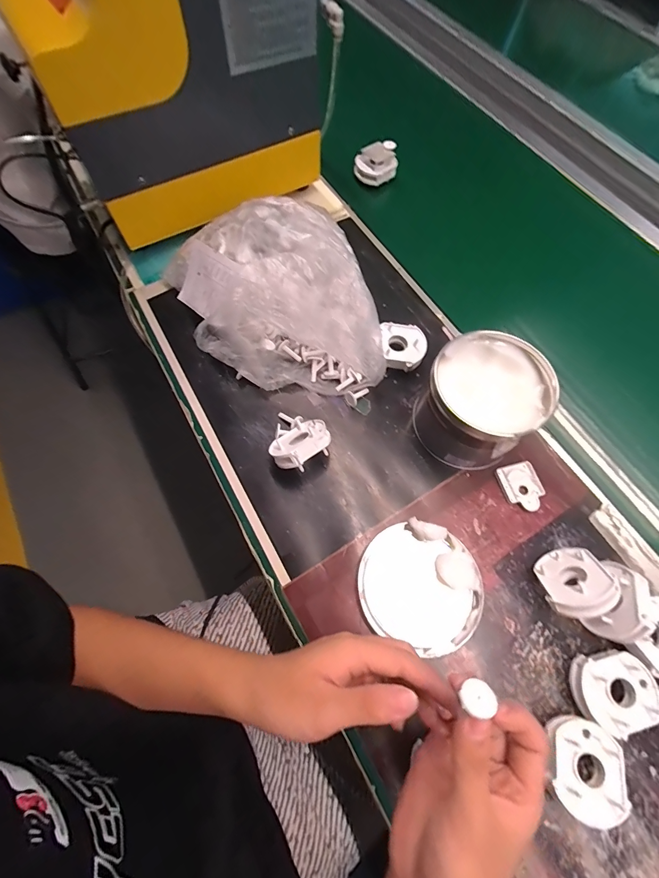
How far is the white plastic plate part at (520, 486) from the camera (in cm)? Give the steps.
Endpoints: (510, 464), (534, 512)
Actual span ≈ 6.3 cm
Span in pixels = √((534 - 510)² + (512 - 464)²) = 54 px
Focal length ≈ 370 px
Depth = focal length · actual span / span in pixels = 370 · 6.3 / 54 = 43.2 cm
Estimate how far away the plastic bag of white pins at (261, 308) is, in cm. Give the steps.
Endpoints: (164, 280), (365, 280)
Actual span ≈ 25.8 cm
Span in pixels = 365 - 164 = 201 px
Depth = focal length · actual span / span in pixels = 370 · 25.8 / 201 = 47.5 cm
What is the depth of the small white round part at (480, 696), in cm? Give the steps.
Endpoints: (478, 678), (478, 719)
Actual span ≈ 2.5 cm
Span in pixels = 719 - 678 = 41 px
Depth = focal length · actual span / span in pixels = 370 · 2.5 / 41 = 22.6 cm
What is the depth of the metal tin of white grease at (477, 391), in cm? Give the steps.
Endpoints: (415, 402), (559, 401)
Actual span ≈ 16.8 cm
Span in pixels = √((559 - 415)² + (402 - 401)²) = 144 px
Depth = focal length · actual span / span in pixels = 370 · 16.8 / 144 = 43.2 cm
